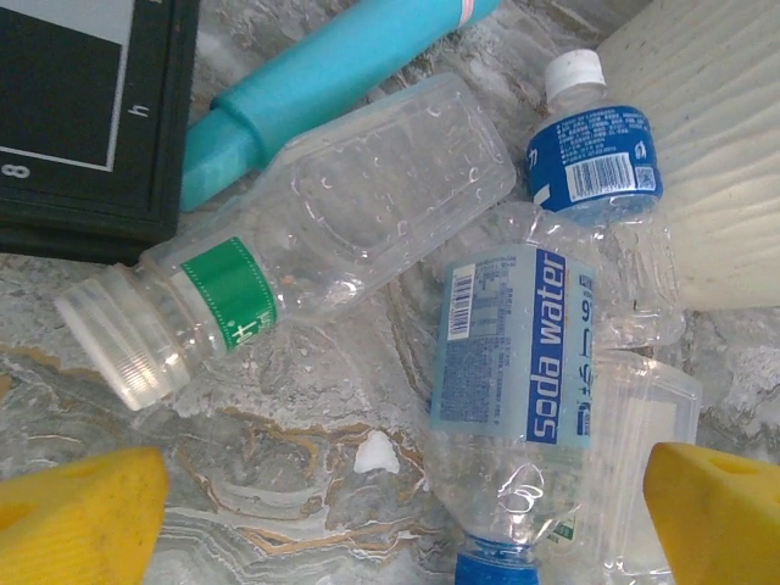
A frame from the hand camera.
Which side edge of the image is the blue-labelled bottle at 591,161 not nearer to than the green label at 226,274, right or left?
Left

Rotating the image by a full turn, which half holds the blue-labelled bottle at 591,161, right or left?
Right

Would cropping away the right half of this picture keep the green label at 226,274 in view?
Yes

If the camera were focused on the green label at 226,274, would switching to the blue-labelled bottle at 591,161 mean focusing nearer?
No

